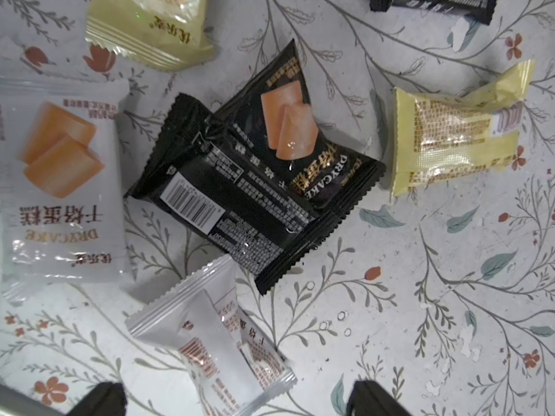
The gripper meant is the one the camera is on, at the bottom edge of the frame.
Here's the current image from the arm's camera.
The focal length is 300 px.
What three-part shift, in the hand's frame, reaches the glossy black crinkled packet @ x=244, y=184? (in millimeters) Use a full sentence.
Along the gripper's own axes, the glossy black crinkled packet @ x=244, y=184 is offset from the fingertips by 0 millimetres to the left, 43 millimetres up and 68 millimetres forward.
